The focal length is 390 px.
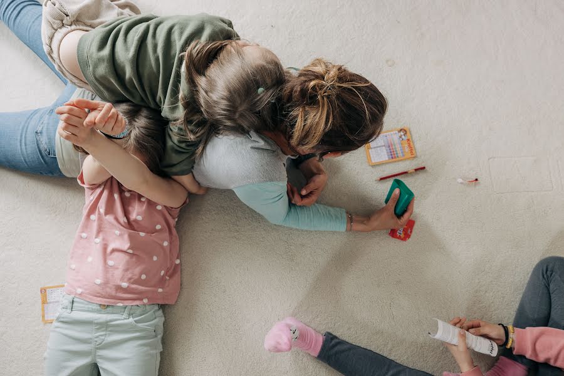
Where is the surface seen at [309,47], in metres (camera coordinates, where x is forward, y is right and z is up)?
(1.63, 0.11, 0.58)

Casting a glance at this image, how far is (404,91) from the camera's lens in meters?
1.60

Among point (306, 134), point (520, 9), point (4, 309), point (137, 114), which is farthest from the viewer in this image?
point (520, 9)

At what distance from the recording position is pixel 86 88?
120 cm

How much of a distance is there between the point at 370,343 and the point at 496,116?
3.36 feet

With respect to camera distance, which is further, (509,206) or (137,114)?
(509,206)

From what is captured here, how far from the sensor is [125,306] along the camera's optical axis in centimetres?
127

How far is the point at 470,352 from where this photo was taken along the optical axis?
142 cm

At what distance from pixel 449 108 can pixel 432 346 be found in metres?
0.92

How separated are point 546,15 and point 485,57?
1.17 ft

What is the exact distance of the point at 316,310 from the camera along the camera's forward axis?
1449mm

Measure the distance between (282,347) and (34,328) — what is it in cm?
88

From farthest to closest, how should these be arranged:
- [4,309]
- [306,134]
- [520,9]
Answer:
[520,9] → [4,309] → [306,134]

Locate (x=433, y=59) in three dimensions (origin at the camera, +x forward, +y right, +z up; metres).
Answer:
(1.63, 0.62, 0.53)

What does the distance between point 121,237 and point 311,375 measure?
2.68 feet

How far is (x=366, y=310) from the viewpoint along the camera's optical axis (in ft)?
4.78

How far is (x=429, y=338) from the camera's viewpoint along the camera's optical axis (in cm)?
144

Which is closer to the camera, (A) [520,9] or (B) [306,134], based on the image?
(B) [306,134]

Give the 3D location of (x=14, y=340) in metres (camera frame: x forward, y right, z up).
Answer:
(1.38, -0.94, -0.53)

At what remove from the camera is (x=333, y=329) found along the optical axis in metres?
1.44

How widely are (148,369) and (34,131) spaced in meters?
0.85

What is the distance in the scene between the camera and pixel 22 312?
1.40m

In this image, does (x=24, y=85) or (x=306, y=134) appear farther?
(x=24, y=85)
